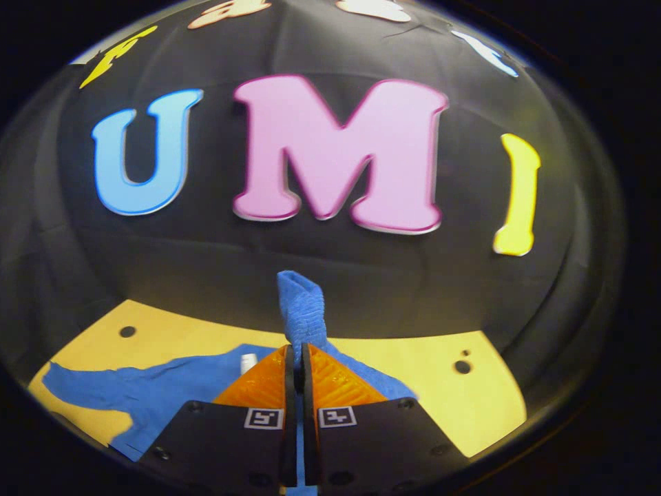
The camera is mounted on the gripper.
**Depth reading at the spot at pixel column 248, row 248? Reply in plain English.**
It's 391 millimetres away.

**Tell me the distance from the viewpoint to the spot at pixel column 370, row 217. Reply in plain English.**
363 millimetres or so.

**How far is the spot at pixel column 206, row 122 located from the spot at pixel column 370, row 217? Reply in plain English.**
approx 346 millimetres

